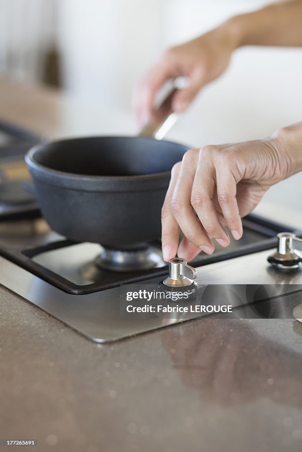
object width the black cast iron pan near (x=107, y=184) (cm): 16
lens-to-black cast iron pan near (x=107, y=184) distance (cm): 95
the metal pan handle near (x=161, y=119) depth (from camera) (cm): 137
